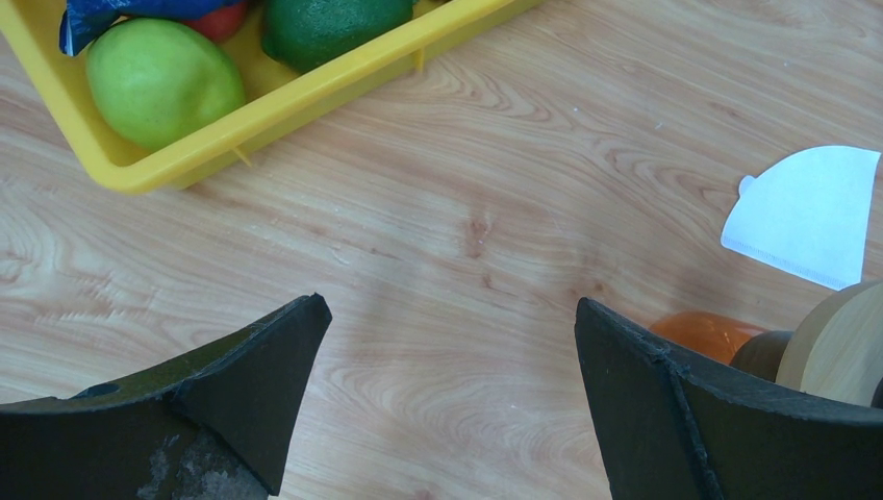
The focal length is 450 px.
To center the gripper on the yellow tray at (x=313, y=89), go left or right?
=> Left, that's it.
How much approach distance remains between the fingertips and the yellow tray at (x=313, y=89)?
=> Estimated 13.3 centimetres.
